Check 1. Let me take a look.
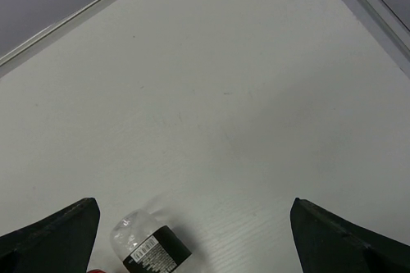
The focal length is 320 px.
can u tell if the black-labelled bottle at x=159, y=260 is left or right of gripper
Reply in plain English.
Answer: Relative to my fingers, the black-labelled bottle at x=159, y=260 is on my left.
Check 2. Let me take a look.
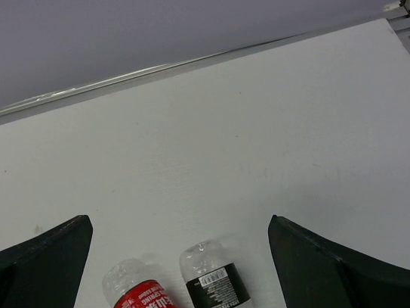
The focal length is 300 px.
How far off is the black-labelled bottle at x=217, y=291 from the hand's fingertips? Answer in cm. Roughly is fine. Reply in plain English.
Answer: The black-labelled bottle at x=217, y=291 is located 19 centimetres from the end effector's fingertips.
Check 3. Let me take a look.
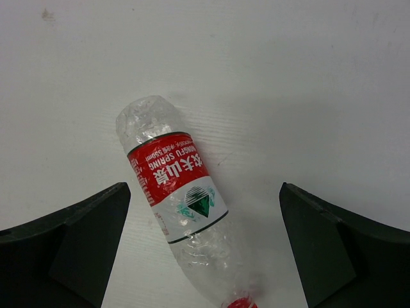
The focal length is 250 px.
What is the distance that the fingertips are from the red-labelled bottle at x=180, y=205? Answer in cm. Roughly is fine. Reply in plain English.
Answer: Right now, the red-labelled bottle at x=180, y=205 is 7 centimetres from the gripper tips.
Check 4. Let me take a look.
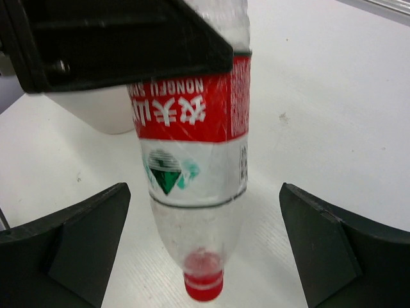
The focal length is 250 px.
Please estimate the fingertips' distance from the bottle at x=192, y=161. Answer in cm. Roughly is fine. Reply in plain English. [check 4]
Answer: Distance from the fingertips to the bottle at x=192, y=161: 2 centimetres.
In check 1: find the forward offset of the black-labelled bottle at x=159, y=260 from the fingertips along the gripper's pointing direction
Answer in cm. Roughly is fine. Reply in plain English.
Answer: Depth-wise, along the approach, the black-labelled bottle at x=159, y=260 lies in front of the fingers by 5 centimetres.
